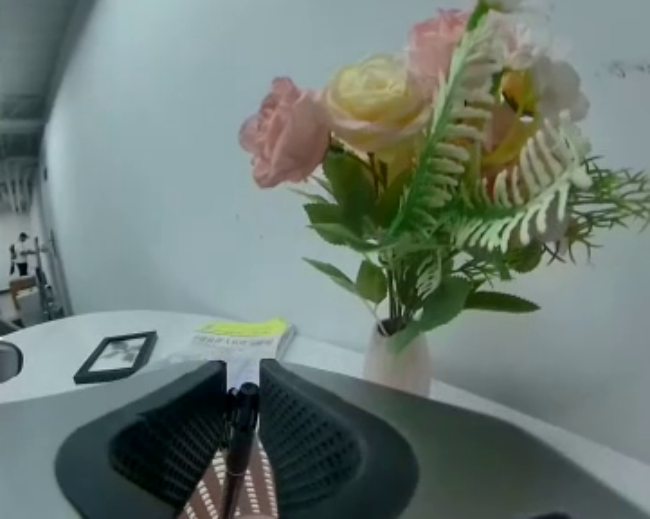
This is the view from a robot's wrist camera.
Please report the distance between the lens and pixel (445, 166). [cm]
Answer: About 8.6 cm.
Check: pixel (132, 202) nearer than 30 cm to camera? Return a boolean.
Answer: False
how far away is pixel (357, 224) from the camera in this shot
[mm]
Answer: About 139 mm.
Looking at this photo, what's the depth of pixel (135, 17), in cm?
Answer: About 53.6 cm.
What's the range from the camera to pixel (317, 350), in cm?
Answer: About 43.5 cm.
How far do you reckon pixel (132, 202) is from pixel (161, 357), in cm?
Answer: About 63.7 cm.
